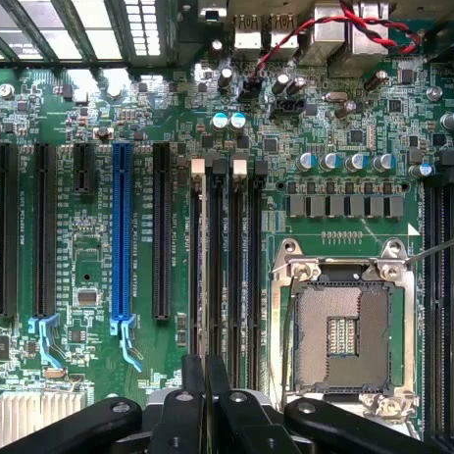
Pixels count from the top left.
* **the empty processor socket grasp width (centimetres):** 5
* **camera range to the empty processor socket (centimetres):** 20
